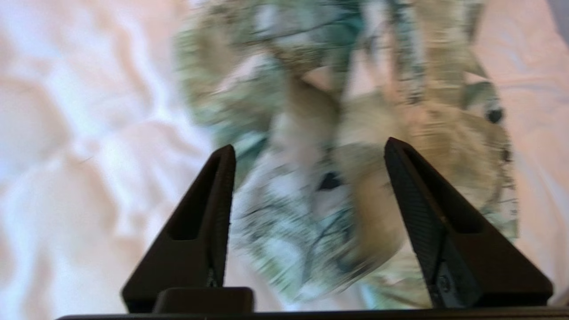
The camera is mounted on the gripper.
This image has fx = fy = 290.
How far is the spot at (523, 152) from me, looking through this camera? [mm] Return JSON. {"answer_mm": 319}
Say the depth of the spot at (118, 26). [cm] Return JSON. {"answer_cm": 22.3}
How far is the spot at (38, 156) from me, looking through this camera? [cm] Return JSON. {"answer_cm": 19.4}
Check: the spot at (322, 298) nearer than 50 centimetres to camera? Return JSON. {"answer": true}
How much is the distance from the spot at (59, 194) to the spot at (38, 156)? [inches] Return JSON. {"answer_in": 1.2}
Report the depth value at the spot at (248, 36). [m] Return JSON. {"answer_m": 0.227}
